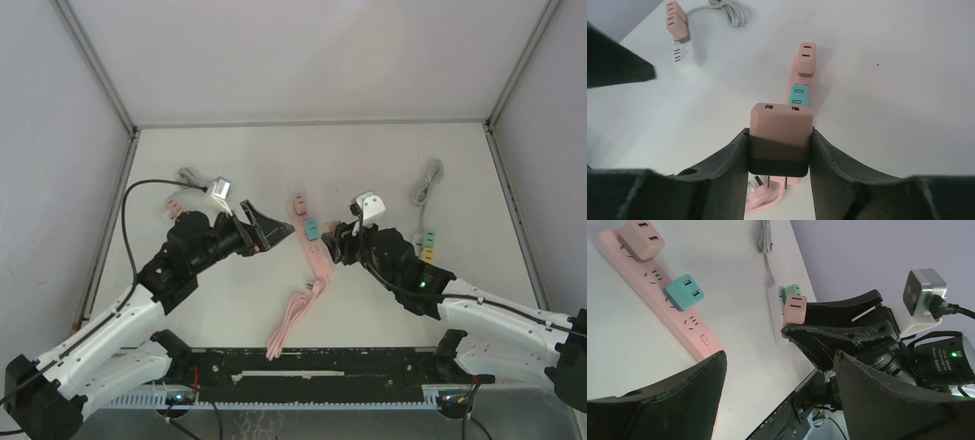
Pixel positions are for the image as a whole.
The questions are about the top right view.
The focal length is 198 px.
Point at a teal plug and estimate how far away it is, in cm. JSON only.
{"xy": [798, 96], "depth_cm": 28.2}
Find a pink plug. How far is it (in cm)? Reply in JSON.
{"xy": [806, 57], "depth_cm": 31.3}
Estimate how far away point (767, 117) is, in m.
0.122
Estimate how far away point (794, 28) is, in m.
0.442
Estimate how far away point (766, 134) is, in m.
0.124
